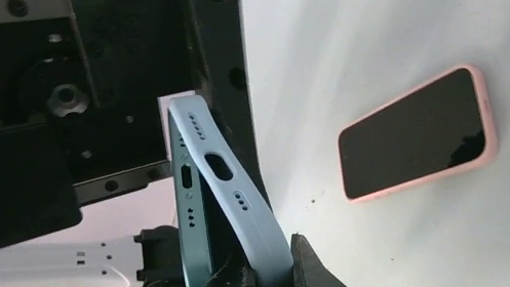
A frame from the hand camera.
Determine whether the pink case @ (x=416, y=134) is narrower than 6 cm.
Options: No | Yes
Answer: No
